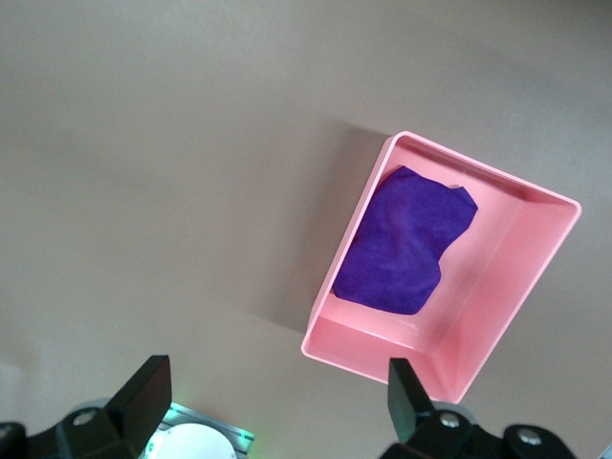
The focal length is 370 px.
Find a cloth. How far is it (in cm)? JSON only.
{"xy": [415, 215], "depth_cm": 51.7}
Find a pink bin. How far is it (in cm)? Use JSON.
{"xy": [491, 267], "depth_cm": 55.2}
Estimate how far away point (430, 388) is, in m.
0.547
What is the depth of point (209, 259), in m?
0.579
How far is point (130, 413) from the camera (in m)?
0.116
